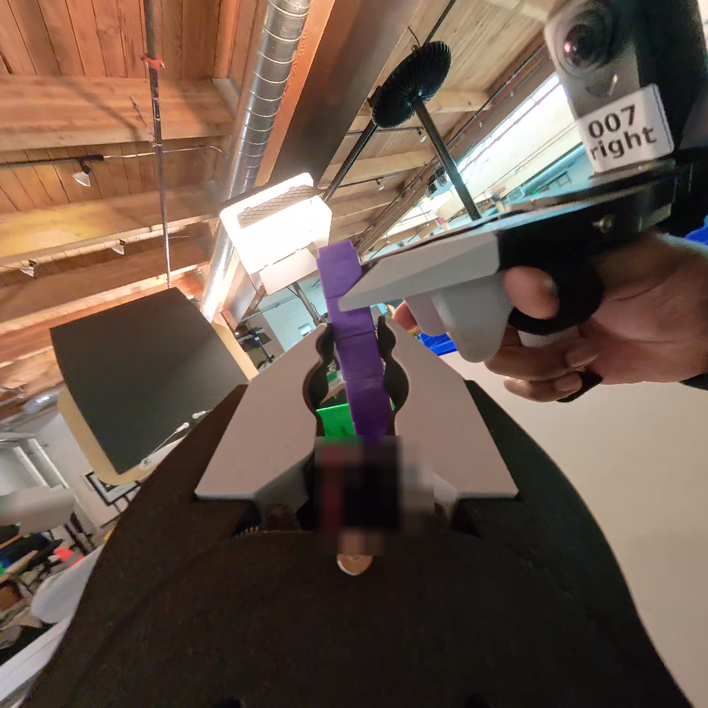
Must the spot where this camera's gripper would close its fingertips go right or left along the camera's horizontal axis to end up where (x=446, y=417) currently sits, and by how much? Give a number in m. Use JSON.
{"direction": "right", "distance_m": 0.025}

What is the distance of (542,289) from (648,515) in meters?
0.170

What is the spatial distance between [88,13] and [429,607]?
3.097 meters

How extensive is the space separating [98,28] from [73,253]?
8.224ft

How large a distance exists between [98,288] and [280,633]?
502.5 cm

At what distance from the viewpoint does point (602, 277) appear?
0.131m

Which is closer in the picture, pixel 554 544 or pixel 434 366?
pixel 554 544

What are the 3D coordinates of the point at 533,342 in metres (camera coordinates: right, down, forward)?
(0.099, -0.006, 0.164)

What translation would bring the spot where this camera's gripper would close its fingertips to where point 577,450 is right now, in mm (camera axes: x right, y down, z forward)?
(188, 98, 98)

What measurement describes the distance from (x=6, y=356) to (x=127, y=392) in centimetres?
544.9

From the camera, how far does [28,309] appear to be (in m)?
3.417

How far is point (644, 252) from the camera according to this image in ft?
0.417

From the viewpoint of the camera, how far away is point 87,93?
6.592ft

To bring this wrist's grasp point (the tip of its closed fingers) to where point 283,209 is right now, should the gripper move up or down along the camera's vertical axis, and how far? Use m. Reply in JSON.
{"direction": "up", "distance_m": 0.262}

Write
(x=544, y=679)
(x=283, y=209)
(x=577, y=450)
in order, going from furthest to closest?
(x=283, y=209) → (x=577, y=450) → (x=544, y=679)

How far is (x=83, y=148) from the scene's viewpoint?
246.1 centimetres

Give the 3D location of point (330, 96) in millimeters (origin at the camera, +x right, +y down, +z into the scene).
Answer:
(-176, -1934, 2227)

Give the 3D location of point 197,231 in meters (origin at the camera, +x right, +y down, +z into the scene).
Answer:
(-2.267, -1.774, 4.312)

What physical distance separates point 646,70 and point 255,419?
0.201 m

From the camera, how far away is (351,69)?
6.646 feet

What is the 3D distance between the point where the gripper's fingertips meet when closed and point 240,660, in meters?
0.127

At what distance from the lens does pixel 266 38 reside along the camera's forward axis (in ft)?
5.438

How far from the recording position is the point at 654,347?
150mm

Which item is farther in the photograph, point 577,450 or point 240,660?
point 577,450

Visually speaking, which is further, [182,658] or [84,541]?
[84,541]

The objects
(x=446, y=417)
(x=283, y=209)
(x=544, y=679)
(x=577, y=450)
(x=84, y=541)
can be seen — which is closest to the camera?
(x=544, y=679)

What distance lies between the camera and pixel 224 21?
2.161 meters
